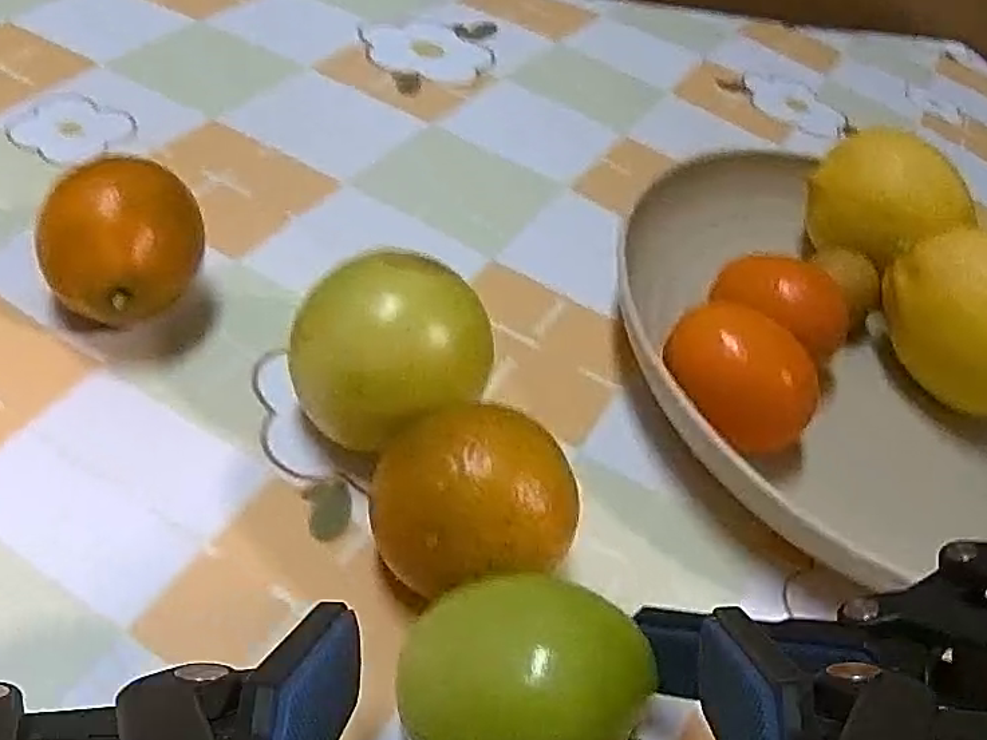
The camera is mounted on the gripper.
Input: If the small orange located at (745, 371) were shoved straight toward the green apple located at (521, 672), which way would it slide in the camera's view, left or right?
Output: left
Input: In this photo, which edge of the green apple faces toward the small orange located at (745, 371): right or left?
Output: right
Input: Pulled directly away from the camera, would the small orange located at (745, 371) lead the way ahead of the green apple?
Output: yes
